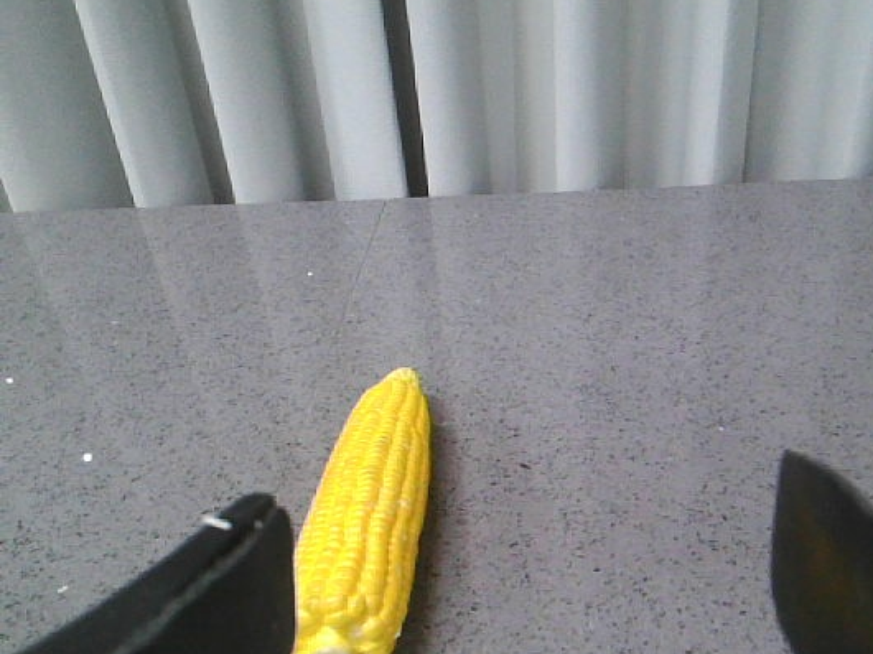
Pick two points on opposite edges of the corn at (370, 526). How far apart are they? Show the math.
Real span ≈ 4.4 cm
Edge pixels: (308, 516), (418, 534)
Span in the image = √((418 - 308)² + (534 - 516)²) = 111 px
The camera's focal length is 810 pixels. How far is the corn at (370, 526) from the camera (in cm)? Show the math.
Distance = focal length · real span / span in the image = 810 · 4.4 / 111 = 32.1 cm
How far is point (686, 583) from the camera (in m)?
0.342
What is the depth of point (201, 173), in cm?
73.6
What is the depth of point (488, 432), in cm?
43.3
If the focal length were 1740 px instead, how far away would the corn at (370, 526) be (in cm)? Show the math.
Distance = focal length · real span / span in the image = 1740 · 4.4 / 111 = 69.0 cm
